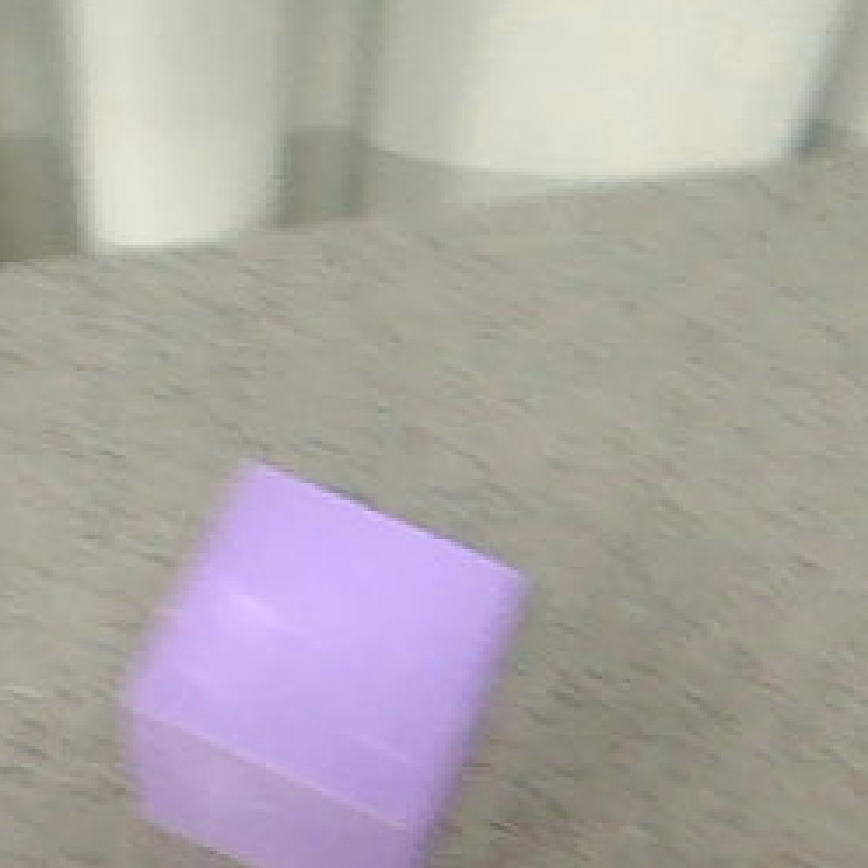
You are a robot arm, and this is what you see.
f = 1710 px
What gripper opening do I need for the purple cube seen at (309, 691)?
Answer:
about 6.2 cm
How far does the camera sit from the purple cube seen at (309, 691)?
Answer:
about 32.0 cm
